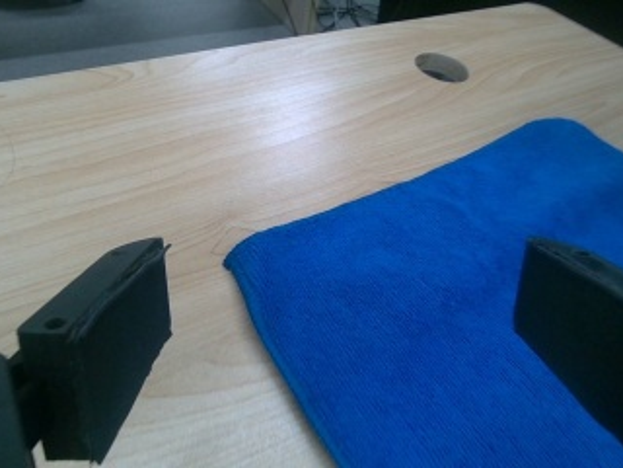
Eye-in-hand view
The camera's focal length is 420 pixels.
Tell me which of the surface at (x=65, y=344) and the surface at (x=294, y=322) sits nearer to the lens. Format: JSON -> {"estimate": "surface at (x=65, y=344)"}
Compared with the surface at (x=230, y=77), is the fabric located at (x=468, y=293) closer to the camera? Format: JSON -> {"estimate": true}
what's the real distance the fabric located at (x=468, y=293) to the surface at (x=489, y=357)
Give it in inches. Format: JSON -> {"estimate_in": 1.3}
